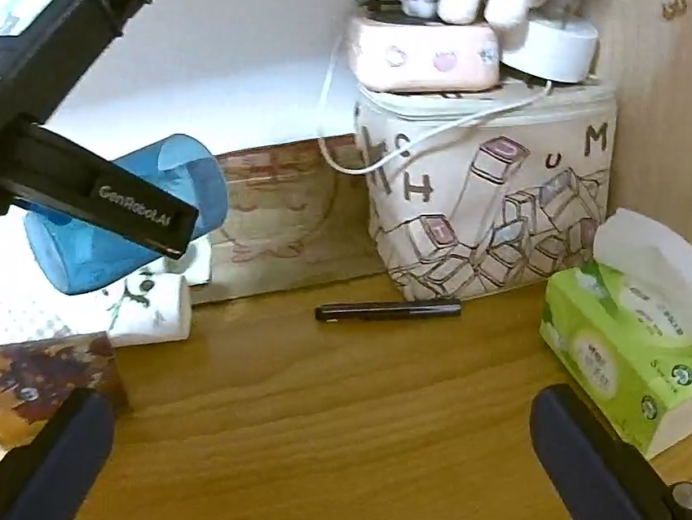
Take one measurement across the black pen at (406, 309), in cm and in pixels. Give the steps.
Physical size ~ 11.5 cm
Opposite edges: (314, 313), (460, 307)
Size in the image = sqrt((460 - 314)**2 + (313 - 307)**2) = 146 px
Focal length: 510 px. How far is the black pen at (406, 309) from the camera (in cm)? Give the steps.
Distance = focal length * physical size / size in the image = 510 * 11.5 / 146 = 40.2 cm
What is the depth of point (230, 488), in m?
0.280
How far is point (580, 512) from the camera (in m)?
0.080
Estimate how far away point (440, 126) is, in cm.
31.8
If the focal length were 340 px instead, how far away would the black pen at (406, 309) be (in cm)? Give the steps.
Distance = focal length * physical size / size in the image = 340 * 11.5 / 146 = 26.8 cm
